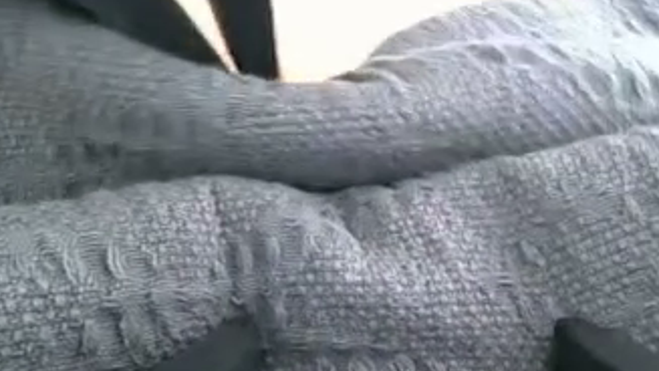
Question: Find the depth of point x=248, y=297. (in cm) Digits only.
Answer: 11.1

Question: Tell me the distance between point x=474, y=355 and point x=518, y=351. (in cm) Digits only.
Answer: 0.8

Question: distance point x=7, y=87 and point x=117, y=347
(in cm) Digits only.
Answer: 5.9

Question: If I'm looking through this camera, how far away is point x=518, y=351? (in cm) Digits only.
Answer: 10.9

